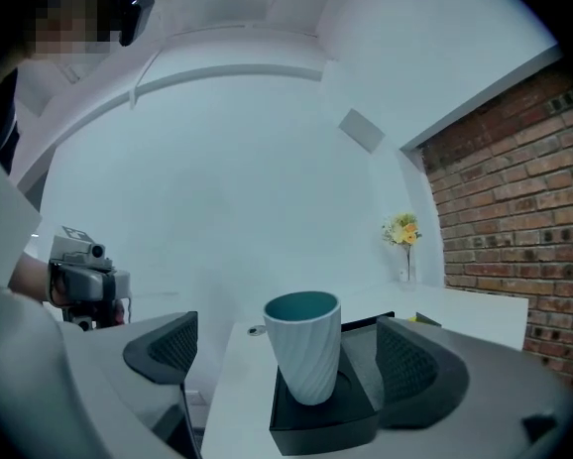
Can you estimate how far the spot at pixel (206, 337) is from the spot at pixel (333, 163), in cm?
92.0 centimetres
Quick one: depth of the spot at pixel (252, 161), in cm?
58.7 centimetres
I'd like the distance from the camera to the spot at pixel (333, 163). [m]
0.663 metres
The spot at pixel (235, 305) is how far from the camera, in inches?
19.5 inches
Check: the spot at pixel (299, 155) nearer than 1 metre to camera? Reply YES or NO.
YES
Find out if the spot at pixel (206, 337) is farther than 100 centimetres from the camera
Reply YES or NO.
NO
